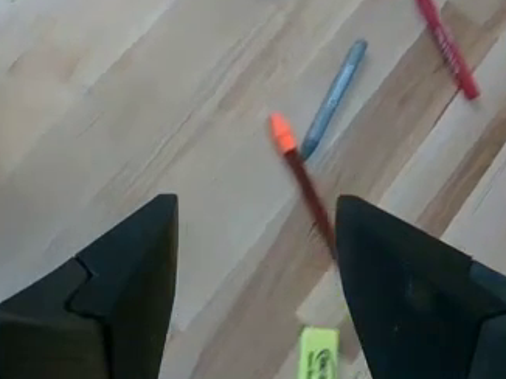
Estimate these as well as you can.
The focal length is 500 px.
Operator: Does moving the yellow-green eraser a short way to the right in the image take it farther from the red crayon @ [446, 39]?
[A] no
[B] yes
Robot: A
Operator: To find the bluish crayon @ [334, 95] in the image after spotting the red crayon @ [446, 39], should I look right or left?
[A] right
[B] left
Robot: B
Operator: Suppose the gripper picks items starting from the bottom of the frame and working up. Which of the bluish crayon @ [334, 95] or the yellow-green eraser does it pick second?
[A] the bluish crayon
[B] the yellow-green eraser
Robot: A
